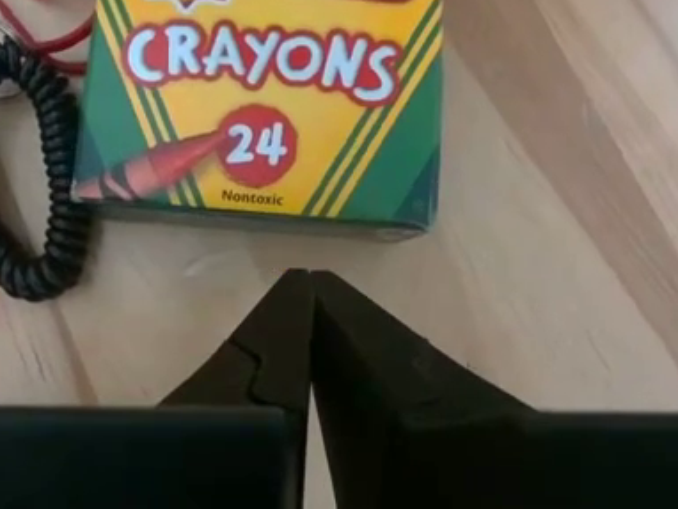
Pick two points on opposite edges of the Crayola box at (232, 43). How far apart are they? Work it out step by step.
Physical size ≈ 6.9 cm
Edge pixels: (93, 37), (439, 54)
Size in the image = √((439 - 93)² + (54 - 37)²) = 346 px
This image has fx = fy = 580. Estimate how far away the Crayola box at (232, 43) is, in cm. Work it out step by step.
Depth = focal length · physical size / size in the image = 580 · 6.9 / 346 = 11.6 cm
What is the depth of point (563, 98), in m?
0.144
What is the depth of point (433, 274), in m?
0.138
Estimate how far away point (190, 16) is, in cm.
11.5
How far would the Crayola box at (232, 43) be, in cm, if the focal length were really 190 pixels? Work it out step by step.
Depth = focal length · physical size / size in the image = 190 · 6.9 / 346 = 3.8 cm
